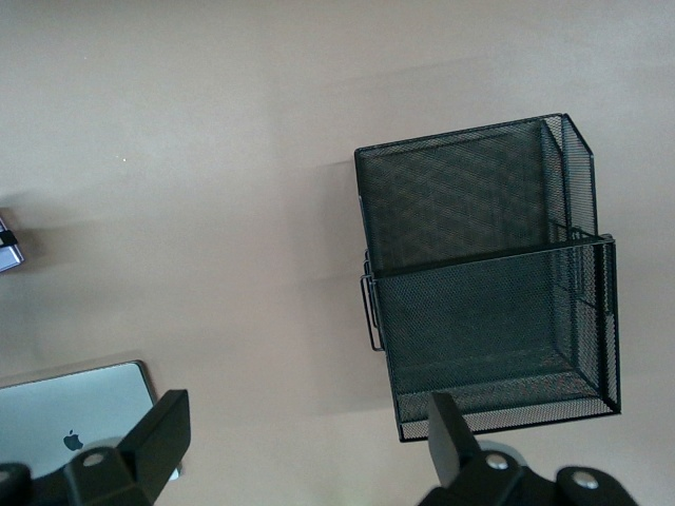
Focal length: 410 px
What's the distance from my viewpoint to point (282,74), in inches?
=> 21 inches
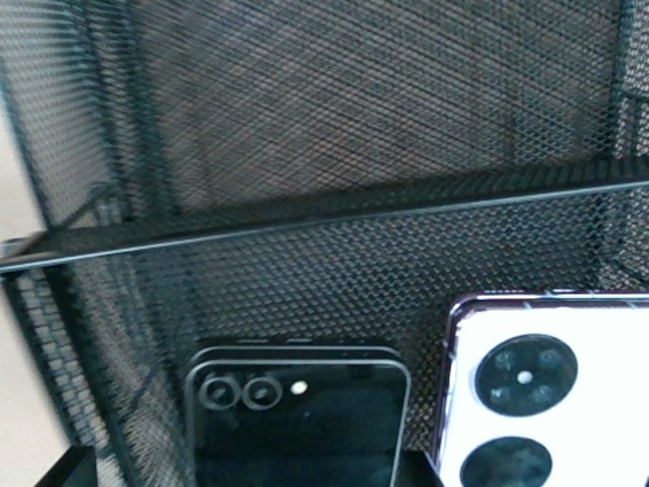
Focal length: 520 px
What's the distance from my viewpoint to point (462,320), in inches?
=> 6 inches
